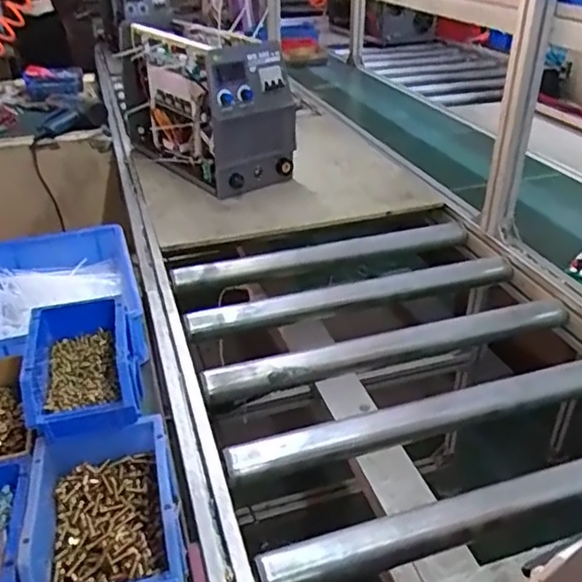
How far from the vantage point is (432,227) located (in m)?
1.207

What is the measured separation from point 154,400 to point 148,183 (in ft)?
2.328

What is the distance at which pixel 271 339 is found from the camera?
1194 millimetres

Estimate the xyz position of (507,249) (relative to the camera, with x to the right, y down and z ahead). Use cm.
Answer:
(39.7, -7.7, 110.2)

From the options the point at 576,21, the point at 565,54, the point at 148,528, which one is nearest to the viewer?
the point at 148,528

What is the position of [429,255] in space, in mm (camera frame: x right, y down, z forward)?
(285, -73, 1236)

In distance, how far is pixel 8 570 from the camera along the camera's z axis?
46.3 cm

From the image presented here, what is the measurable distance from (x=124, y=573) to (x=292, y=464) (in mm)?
262

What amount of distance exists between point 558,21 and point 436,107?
976mm

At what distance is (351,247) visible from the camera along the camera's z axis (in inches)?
46.53

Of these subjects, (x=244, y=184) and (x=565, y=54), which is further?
(x=565, y=54)

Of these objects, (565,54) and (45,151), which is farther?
(565,54)

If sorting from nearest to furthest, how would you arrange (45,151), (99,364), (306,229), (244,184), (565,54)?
(99,364) → (306,229) → (244,184) → (45,151) → (565,54)

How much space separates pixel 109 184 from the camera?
1.696 metres

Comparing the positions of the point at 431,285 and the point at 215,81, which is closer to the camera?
the point at 431,285

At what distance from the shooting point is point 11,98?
2.001 meters

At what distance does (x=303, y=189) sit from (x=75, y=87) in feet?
3.167

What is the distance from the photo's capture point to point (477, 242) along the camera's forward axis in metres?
1.220

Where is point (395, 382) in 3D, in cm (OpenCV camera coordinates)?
(22.1, 19.4, 127.4)

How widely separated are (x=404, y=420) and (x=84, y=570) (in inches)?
16.42

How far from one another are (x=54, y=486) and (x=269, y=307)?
18.83 inches

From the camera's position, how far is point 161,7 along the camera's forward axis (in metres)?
2.329

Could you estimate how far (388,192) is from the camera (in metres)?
1.333
